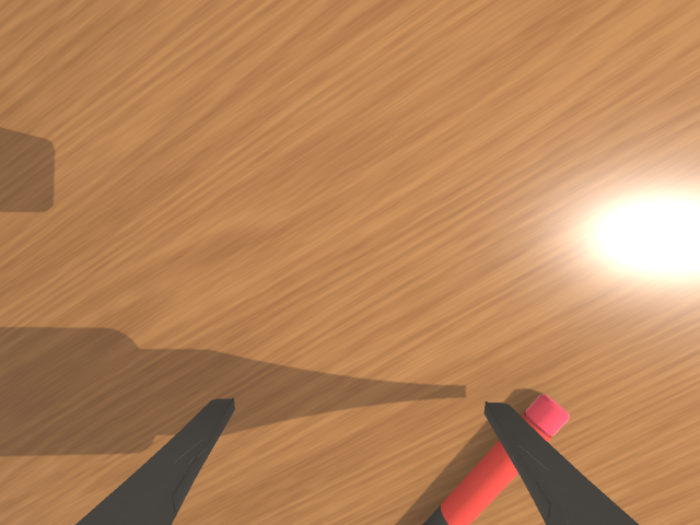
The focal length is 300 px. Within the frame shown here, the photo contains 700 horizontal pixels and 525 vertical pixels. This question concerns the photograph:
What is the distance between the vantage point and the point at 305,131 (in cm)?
9.8

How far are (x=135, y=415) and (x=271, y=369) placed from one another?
0.191 ft

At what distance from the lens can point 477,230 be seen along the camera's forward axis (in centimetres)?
10.1

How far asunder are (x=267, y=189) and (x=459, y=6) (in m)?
0.08

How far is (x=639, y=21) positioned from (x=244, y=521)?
8.81 inches

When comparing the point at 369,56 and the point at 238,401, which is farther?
the point at 238,401

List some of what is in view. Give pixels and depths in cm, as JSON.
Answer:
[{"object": "pen", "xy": [496, 469], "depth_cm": 10.7}]

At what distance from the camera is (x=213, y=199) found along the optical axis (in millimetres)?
102

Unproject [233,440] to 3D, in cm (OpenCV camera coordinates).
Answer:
(-4.6, 7.0, 11.8)

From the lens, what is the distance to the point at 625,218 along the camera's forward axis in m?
0.10

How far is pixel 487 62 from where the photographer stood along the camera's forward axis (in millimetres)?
93

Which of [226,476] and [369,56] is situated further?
[226,476]

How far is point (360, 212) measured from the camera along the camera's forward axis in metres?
0.10

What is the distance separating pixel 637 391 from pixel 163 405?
17.7cm

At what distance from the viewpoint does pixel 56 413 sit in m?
0.12

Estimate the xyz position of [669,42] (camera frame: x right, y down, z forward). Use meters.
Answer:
(0.096, -0.066, 0.090)

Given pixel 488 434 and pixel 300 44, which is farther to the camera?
pixel 488 434

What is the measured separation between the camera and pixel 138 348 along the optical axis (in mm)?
112
